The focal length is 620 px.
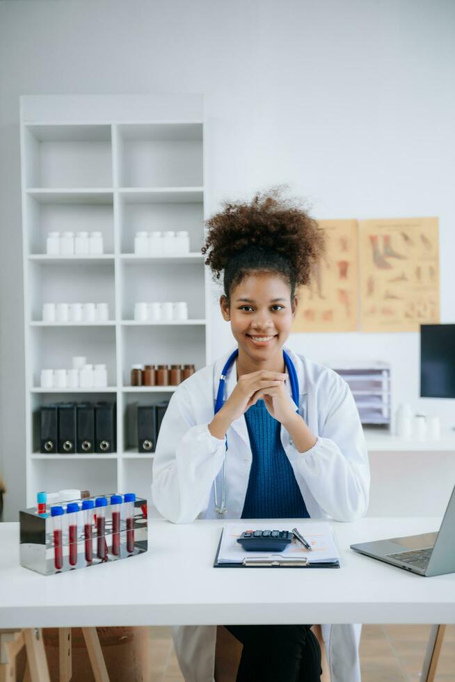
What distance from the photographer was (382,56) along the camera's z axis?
11.1 ft

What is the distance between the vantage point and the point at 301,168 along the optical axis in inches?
133

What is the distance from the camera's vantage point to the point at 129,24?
3406 mm

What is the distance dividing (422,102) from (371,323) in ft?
4.01

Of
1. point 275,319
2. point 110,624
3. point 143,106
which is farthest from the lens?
point 143,106

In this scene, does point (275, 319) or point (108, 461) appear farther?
point (108, 461)

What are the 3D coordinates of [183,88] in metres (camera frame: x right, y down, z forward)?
(-0.24, -1.37, 3.40)

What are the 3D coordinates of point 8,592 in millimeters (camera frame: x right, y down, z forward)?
(-356, 408, 1014)

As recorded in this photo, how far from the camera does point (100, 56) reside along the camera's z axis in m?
3.41

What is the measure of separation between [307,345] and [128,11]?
2066 millimetres

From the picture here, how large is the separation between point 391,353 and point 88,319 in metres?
1.63

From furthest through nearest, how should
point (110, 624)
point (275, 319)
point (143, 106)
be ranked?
point (143, 106) > point (275, 319) > point (110, 624)

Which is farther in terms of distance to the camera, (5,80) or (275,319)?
(5,80)

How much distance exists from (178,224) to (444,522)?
103 inches

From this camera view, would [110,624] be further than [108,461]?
No

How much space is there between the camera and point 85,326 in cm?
342

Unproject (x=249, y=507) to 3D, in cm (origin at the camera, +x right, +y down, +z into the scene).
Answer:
(6, 45, 167)

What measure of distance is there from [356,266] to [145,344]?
1.23 metres

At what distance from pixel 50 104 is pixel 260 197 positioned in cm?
180

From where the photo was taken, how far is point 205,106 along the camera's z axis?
3166mm

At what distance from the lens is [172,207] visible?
342cm

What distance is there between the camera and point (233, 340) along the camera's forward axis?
3.40m

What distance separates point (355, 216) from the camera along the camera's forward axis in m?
3.39
